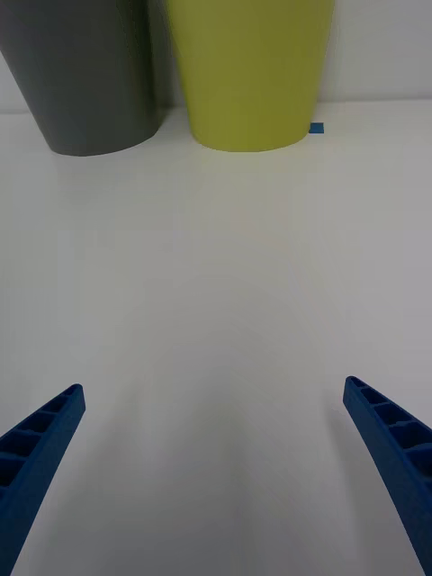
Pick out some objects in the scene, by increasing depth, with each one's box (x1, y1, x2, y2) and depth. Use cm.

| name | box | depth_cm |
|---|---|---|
| yellow-green bucket | [168, 0, 334, 151] | 35.2 |
| dark gray bucket | [0, 0, 158, 156] | 37.8 |

